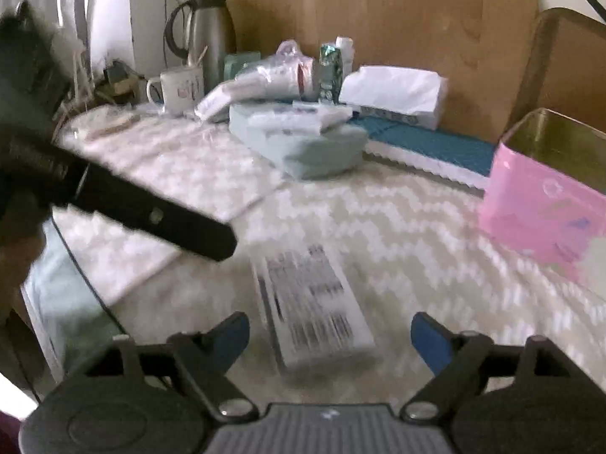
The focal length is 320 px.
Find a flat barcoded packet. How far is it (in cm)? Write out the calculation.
Location: (309, 298)
Endpoints: (265, 319), (352, 292)
Size in the image = √((352 - 265)² + (319 - 292)²) = 91 px
True size ≈ 5.0 cm
Depth = focal length · true size / size in the image = 320 · 5.0 / 91 = 17.6 cm
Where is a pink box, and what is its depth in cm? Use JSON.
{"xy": [580, 208], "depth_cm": 15.3}
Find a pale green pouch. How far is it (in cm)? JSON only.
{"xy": [309, 149], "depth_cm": 26.0}
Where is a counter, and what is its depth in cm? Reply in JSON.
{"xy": [419, 233], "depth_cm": 21.5}
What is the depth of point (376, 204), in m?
0.24
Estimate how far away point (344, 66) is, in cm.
44.9
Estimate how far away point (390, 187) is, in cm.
26.6
